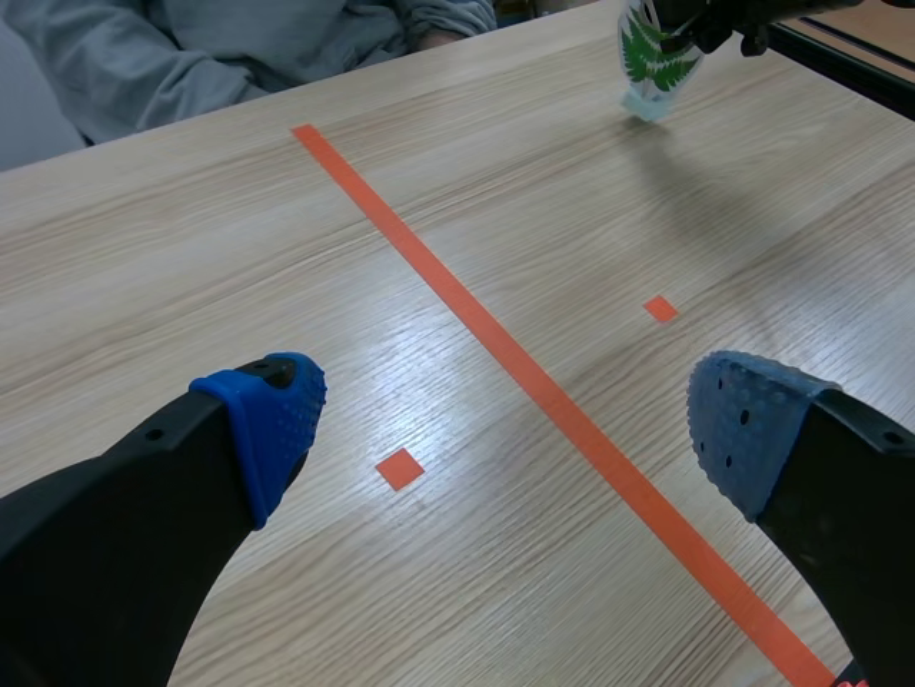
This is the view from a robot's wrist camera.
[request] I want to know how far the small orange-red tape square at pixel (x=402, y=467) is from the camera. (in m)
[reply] 0.314 meters
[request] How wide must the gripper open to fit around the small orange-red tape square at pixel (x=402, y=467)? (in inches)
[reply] 0.8 inches
